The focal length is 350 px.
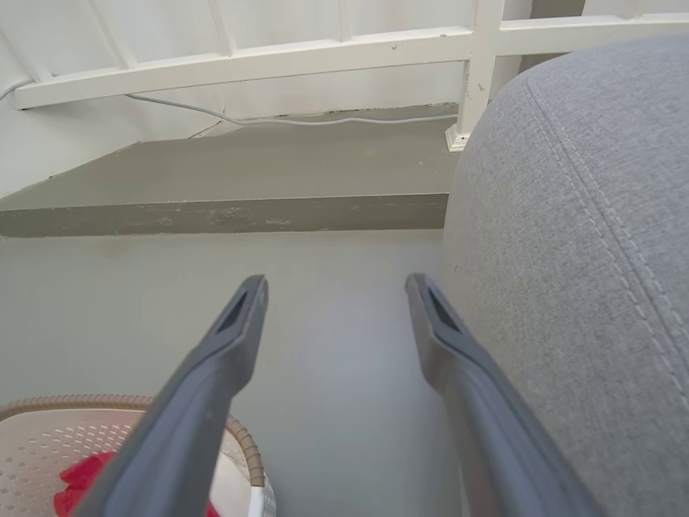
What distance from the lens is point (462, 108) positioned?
58.9 cm

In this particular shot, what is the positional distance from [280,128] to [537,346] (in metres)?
0.733

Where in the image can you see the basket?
(80, 401)

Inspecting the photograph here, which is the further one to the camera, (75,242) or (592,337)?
(75,242)

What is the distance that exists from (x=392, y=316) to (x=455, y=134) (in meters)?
0.349

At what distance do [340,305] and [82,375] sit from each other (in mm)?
382

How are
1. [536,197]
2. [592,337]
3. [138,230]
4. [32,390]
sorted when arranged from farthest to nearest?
[138,230], [32,390], [536,197], [592,337]

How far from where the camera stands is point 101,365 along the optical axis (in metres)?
0.478

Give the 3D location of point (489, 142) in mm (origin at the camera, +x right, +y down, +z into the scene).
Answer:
(101, -80, 247)

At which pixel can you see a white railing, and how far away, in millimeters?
(296, 57), 537 millimeters

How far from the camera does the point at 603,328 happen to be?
126mm

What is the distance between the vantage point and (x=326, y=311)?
50.7cm

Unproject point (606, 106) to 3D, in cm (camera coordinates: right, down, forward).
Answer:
(13.4, -7.8, 18.2)

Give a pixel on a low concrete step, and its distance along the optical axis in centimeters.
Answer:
(224, 215), 61.9 centimeters

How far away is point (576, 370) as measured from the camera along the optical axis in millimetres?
130

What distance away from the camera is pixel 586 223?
5.92 inches

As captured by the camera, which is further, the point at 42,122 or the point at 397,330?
the point at 42,122

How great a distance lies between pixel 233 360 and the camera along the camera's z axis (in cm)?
7.7

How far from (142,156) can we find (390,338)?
2.219 ft

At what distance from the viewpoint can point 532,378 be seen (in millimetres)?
151
